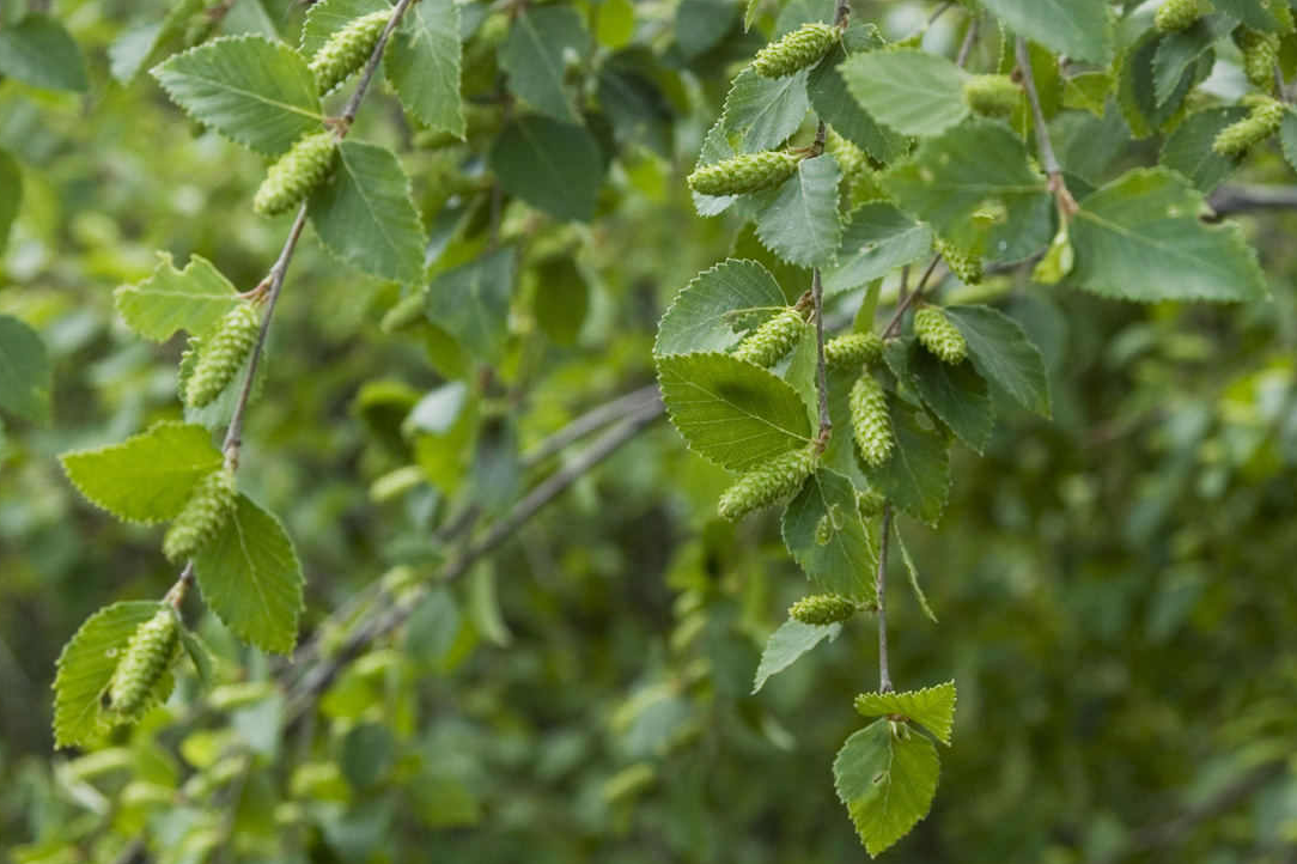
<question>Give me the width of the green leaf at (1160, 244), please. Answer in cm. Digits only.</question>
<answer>2.3</answer>
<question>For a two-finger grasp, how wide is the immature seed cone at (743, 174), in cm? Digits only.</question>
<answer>0.7</answer>
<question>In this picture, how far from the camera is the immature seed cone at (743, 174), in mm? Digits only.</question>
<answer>365</answer>
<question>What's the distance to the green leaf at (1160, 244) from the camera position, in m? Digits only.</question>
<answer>0.326</answer>
